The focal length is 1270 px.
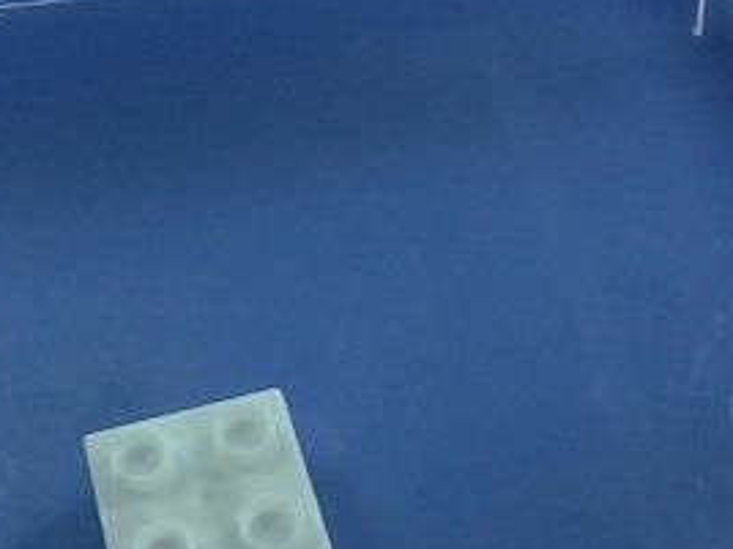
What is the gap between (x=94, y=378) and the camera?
0.728 ft

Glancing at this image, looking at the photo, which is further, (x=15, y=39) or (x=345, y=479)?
(x=15, y=39)

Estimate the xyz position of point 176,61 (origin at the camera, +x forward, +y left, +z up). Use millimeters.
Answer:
(266, 40, 44)

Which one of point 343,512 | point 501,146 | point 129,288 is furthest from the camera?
point 501,146

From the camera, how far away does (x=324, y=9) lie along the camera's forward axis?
0.277 metres

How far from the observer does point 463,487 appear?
21.2 centimetres

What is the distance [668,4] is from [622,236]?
0.209 ft

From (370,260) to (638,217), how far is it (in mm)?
52

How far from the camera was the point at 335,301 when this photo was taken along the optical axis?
0.765ft

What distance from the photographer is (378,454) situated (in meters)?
0.215

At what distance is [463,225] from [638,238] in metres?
0.033

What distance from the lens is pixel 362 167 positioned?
25.2 centimetres

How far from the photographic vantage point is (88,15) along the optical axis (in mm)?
273

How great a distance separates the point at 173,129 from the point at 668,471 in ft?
0.381

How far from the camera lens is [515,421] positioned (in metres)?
0.220

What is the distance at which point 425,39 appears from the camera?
272 mm

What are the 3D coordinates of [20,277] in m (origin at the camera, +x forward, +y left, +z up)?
(0.234, 0.064, 0.000)

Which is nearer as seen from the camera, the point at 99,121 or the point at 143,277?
the point at 143,277

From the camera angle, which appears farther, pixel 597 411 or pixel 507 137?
pixel 507 137

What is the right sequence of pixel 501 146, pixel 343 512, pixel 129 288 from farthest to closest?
pixel 501 146
pixel 129 288
pixel 343 512

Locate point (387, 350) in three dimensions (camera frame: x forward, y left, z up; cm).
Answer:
(22.7, -0.4, -1.4)

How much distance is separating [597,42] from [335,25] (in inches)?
2.16
